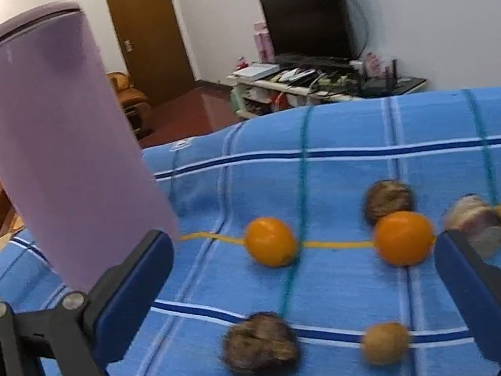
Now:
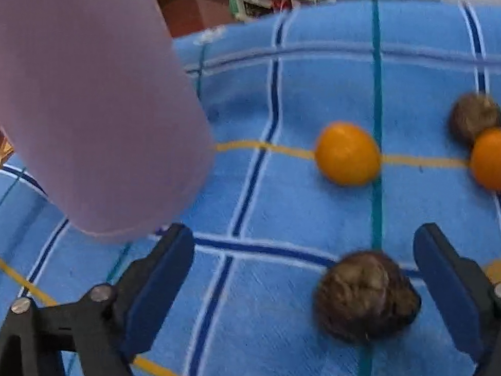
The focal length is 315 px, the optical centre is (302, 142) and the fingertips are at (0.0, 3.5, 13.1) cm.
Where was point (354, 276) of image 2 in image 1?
[244, 329]
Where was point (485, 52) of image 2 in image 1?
[401, 141]
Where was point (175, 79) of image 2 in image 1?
[145, 182]
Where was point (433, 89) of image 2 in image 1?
[351, 180]
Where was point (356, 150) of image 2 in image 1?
[274, 237]
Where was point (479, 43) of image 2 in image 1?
[396, 134]
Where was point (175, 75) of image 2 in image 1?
[145, 179]
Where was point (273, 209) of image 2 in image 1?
[212, 283]
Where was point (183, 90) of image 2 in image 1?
[151, 190]
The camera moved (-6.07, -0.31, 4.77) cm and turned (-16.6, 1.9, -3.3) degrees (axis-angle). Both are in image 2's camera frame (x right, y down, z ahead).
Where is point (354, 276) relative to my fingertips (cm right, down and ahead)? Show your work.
Match in image 1: (244, 329)
Lens distortion: too large to triangulate
Depth by eye ≈ 11.9 cm
Right of the camera ≈ 2.1 cm
Down from the camera ≈ 5.5 cm
From the fingertips = (right, down, depth) - fingertips = (2.1, 5.5, 11.9) - (0.0, 3.5, 13.1) = (2.1, 2.0, -1.2) cm
Would closing now pinch that exact spot? maybe
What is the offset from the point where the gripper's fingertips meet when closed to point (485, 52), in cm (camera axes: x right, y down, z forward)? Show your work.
Match in image 1: (401, 141)
Lens distortion: too large to triangulate
Depth by eye ≈ 20.2 cm
Right of the camera ≈ 13.8 cm
Down from the camera ≈ -6.8 cm
From the fingertips = (right, down, depth) - fingertips = (13.8, -6.8, 20.2) - (0.0, 3.5, 13.1) = (13.8, -10.3, 7.1) cm
Would closing now pinch that exact spot? no
